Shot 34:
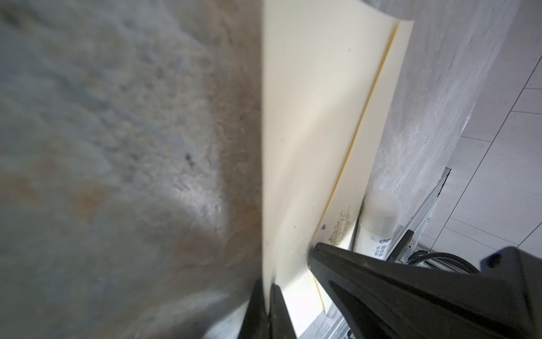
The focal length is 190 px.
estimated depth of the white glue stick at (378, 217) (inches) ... 5.6
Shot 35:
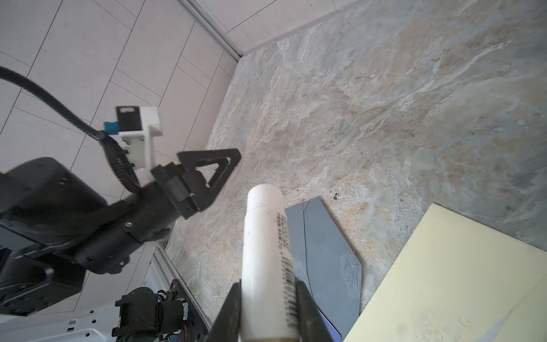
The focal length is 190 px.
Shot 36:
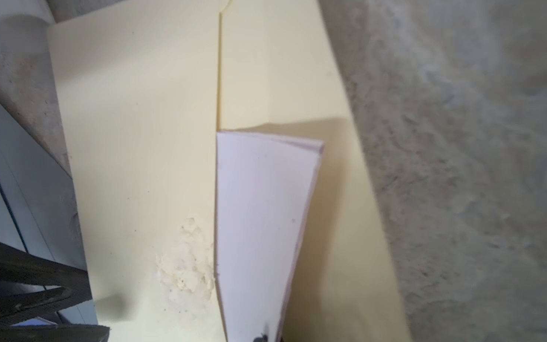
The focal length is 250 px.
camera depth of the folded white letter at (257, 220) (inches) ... 3.6
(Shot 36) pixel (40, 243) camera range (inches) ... 6.0
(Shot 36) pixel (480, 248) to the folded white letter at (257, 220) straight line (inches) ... 2.7
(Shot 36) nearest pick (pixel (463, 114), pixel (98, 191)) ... pixel (463, 114)
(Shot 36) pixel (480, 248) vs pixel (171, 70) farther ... pixel (171, 70)
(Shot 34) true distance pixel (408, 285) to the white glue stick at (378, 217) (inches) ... 2.5
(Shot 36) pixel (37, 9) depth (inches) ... 5.1
